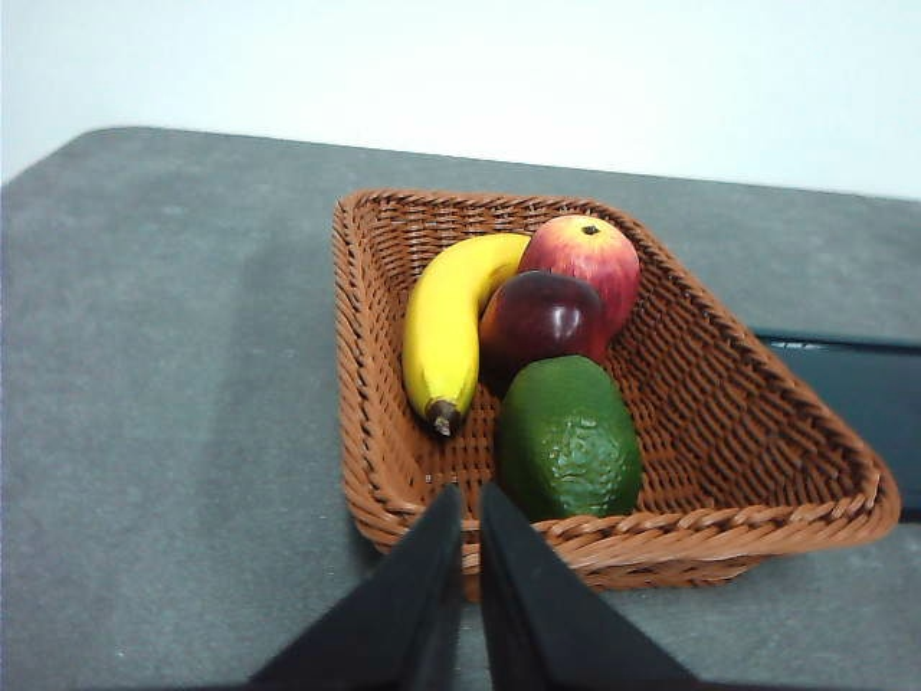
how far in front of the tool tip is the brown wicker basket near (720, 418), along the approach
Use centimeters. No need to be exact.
Approximately 17 centimeters
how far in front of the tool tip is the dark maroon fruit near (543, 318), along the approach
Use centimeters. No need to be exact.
Approximately 19 centimeters
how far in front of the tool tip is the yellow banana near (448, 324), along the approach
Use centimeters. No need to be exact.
Approximately 20 centimeters
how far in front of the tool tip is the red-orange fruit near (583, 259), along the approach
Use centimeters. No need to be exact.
Approximately 24 centimeters
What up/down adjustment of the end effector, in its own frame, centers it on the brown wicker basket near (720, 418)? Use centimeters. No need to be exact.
Down: 7 centimeters
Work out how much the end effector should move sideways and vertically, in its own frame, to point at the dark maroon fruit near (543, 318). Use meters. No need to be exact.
Right: 0.03 meters, down: 0.03 meters
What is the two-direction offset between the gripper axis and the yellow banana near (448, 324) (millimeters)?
Left: 13 millimeters, down: 32 millimeters
